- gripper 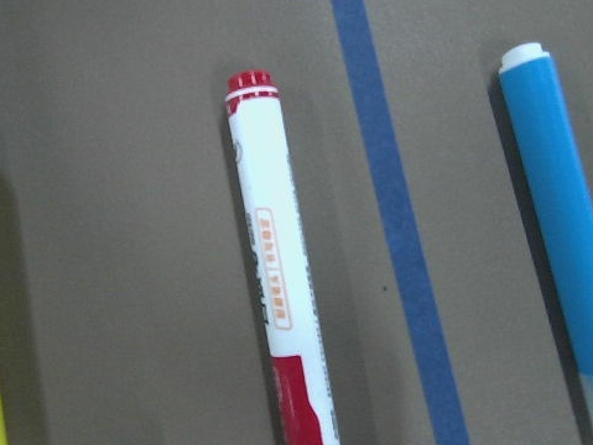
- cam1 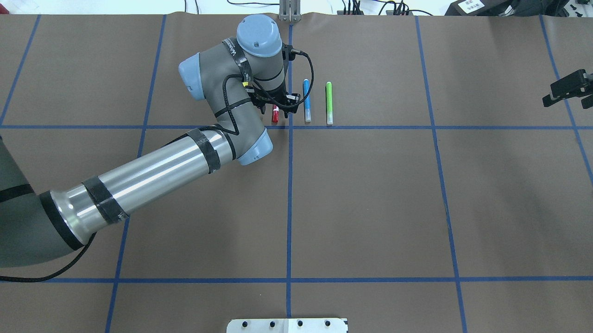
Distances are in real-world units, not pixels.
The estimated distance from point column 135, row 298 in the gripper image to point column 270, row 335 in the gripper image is 4 centimetres.
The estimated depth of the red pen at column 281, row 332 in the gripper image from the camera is 16 centimetres.
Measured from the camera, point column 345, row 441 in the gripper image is 17 centimetres away.
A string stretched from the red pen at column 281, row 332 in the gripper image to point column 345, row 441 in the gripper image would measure 4 centimetres.
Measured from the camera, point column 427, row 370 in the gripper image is 17 centimetres away.
